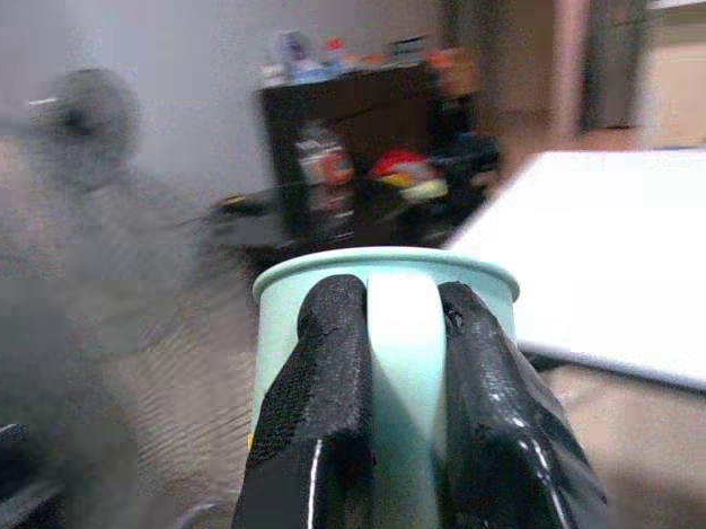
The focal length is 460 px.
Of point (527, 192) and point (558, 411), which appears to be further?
point (527, 192)

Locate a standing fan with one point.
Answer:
(77, 115)

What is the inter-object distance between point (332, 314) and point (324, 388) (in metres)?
0.016

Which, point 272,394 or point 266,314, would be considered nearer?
point 272,394

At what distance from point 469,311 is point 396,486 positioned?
0.030 meters

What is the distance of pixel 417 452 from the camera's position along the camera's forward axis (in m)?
0.070

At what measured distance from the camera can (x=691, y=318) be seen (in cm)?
38.7

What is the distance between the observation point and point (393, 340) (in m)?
0.077

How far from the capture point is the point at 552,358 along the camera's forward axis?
376 mm

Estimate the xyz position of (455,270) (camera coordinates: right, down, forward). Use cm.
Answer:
(2.2, 0.1, 9.9)

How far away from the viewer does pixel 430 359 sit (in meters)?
0.076

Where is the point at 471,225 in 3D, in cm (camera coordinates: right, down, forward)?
(17.0, -5.6, 65.5)

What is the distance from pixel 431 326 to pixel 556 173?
2.744 feet

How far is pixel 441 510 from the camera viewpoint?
6.7 centimetres

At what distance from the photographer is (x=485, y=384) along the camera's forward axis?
0.061 m

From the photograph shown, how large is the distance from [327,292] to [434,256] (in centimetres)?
2.8

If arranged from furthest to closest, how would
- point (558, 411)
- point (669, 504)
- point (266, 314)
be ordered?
point (669, 504) > point (266, 314) > point (558, 411)

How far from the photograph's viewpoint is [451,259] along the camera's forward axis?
103 millimetres
